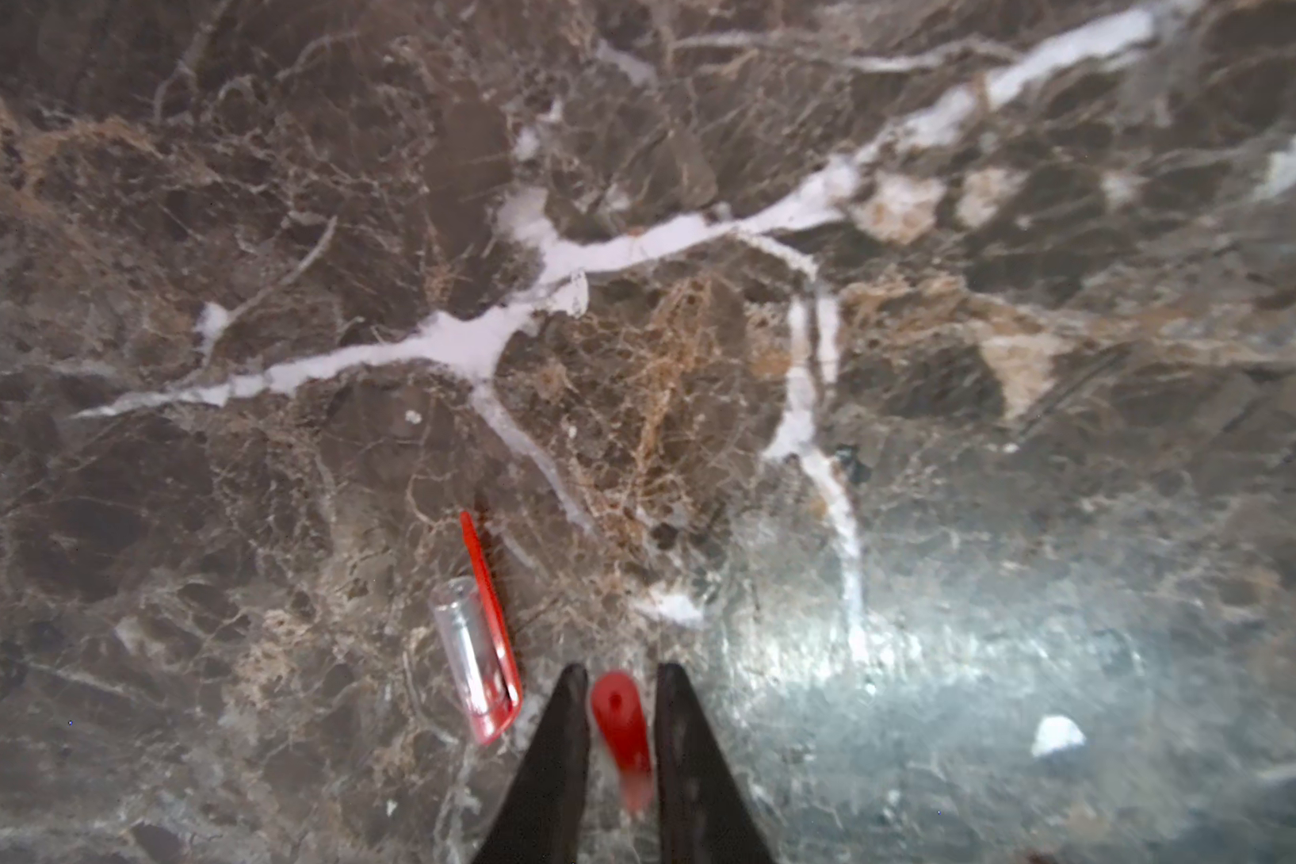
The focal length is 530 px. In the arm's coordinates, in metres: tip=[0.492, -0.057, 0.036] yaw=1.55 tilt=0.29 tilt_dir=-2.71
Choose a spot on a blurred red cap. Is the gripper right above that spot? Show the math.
Blurred red cap: at (620, 716)
Spot straight below the gripper: (636, 611)
Gap right in the picture ≈ -0.004 m
Gap up in the picture ≈ -0.026 m
Picture right, in the arm's axes = (cos(yaw), sin(yaw)) = (cos(1.55), sin(1.55)) = (0.021, 1.000)
Picture up, in the arm's axes = (-sin(yaw), cos(yaw)) = (-1.000, 0.021)
Move = gap right * picture right + gap up * picture up = -0.004 * (0.021, 1.000) + (-0.026) * (-1.000, 0.021) = (0.026, -0.005) m
New position = tip + move = (0.492, -0.057) + (0.026, -0.005) = (0.518, -0.062) m
Length of the move = sqrt(0.026^2 + (-0.005)^2) = 0.026 m
Lined up (within 0.02 m)? 0.026 >= 0.02, so no
